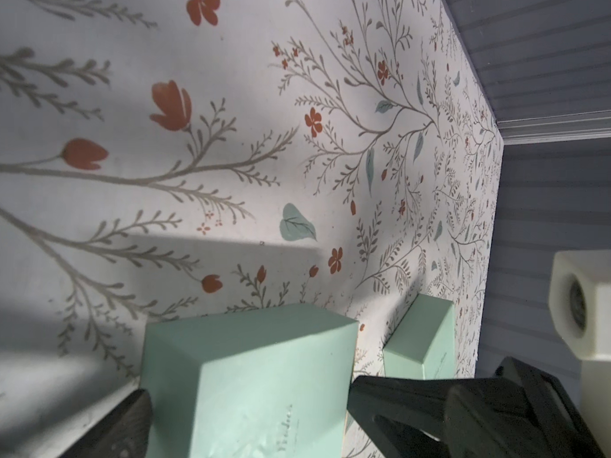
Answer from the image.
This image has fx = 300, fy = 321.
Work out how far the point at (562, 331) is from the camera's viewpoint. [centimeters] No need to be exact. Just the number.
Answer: 11
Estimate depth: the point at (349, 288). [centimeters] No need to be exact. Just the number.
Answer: 21
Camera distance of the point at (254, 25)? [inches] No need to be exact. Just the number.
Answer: 5
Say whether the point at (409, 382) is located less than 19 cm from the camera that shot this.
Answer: Yes
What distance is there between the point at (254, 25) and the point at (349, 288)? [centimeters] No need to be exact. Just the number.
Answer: 15
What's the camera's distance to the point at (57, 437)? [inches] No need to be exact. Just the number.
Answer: 3
